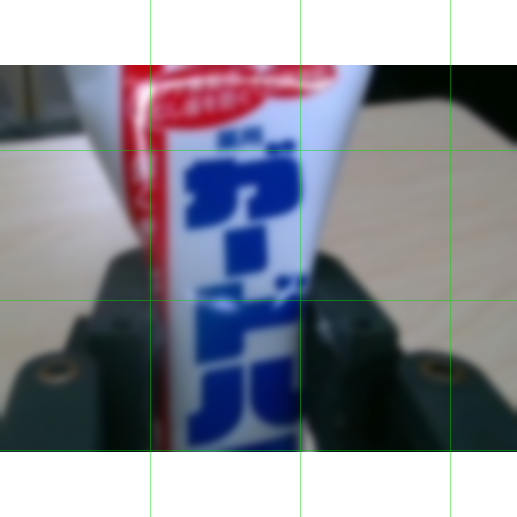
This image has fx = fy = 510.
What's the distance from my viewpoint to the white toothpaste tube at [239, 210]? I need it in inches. Approximately 3.3 inches.
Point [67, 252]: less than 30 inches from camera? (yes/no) yes
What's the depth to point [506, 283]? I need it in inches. Estimated at 15.4 inches.
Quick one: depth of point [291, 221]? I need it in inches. Estimated at 3.5 inches.
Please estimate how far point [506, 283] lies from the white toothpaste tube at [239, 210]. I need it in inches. About 13.9 inches, straight-line.
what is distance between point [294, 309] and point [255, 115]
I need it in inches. About 1.3 inches apart.
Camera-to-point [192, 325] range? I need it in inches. Looks like 3.4 inches.
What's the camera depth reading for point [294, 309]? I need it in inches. I'd say 3.6 inches.
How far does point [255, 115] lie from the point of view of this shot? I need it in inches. It's about 3.2 inches away.
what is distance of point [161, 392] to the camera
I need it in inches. I'd estimate 3.4 inches.
